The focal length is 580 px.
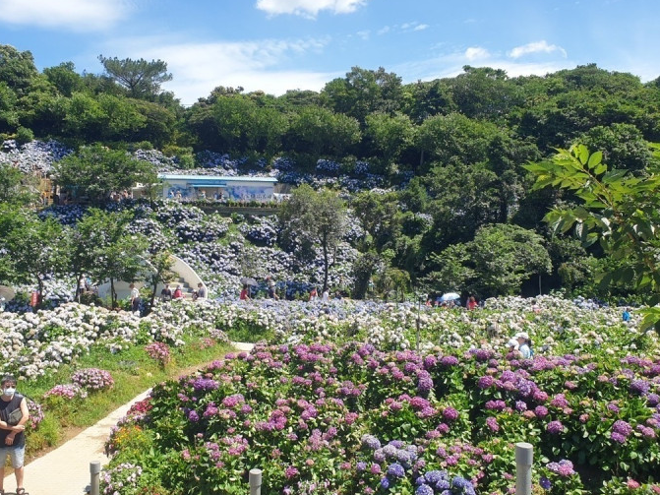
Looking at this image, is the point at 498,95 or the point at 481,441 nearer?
the point at 481,441

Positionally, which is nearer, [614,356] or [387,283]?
[614,356]

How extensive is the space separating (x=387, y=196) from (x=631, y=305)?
48.1 ft

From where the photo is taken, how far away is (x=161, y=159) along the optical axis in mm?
44508

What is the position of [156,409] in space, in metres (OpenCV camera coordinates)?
(-2.29, 2.14, 7.65)

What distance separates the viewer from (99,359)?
36.1ft

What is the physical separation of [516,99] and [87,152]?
39.0m

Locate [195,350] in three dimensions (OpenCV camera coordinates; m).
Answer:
(-2.98, 2.28, 12.78)

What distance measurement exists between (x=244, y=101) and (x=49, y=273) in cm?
3355

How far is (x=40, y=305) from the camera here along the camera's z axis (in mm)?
16965

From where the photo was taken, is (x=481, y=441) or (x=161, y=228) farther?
(x=161, y=228)

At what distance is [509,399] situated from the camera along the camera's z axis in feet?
22.3

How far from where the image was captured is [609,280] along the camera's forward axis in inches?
112

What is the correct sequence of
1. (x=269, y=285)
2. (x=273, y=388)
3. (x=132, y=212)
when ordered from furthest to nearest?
(x=269, y=285) → (x=132, y=212) → (x=273, y=388)

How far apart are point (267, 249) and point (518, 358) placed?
68.3ft

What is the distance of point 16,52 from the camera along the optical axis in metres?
53.9

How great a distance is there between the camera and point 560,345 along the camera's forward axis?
1027 centimetres

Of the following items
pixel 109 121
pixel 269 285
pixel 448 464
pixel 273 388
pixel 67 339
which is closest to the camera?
pixel 448 464

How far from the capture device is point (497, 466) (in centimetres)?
567

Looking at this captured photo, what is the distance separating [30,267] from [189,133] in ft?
119

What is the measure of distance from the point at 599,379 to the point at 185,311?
10491 mm

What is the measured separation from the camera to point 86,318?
1255cm

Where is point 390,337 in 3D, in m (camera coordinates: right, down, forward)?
(1.01, 1.51, 9.79)
